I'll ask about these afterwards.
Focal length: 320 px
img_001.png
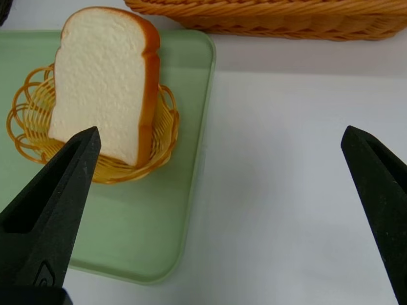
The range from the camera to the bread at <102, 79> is 28.3 cm.
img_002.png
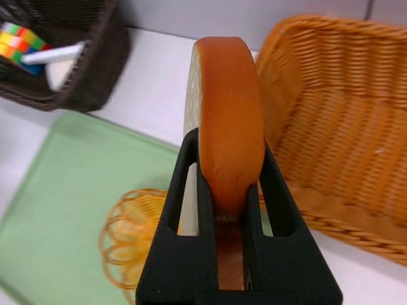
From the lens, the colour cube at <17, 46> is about 48.4 cm away.
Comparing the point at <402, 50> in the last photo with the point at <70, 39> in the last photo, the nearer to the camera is the point at <402, 50> in the last photo.
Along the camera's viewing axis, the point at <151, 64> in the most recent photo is 49.0 cm out.
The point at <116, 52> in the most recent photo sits 46.7 cm from the camera.
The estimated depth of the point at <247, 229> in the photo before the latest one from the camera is 29.0 cm.
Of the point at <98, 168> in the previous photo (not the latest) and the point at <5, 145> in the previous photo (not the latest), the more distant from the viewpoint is the point at <5, 145> in the previous photo (not the latest).
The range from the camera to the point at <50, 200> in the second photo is 45.3 cm.
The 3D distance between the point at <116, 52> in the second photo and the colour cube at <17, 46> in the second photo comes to 16.6 cm.
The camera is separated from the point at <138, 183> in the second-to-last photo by 32.2 cm.
